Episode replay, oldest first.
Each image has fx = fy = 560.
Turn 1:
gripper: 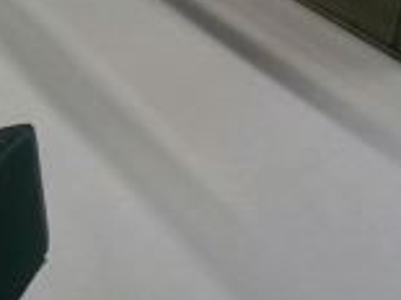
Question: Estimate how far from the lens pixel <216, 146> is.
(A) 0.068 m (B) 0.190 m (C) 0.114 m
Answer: B

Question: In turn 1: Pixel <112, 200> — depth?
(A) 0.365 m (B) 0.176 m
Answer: B

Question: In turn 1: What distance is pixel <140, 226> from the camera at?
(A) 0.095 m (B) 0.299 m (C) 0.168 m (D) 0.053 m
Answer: C

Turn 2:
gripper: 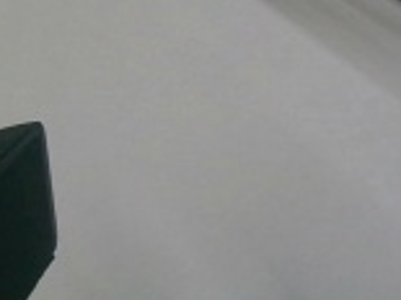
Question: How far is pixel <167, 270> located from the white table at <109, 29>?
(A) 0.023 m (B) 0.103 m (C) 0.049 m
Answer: B

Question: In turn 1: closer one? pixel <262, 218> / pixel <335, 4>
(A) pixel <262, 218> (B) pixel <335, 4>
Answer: A

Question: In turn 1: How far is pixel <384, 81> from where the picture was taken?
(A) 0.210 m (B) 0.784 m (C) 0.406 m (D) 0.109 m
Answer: A

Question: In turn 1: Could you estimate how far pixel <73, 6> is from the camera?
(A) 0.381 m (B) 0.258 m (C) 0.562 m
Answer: B

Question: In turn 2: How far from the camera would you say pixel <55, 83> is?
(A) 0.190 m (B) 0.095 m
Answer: A

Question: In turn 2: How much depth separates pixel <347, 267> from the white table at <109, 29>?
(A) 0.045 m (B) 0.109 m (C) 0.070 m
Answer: C

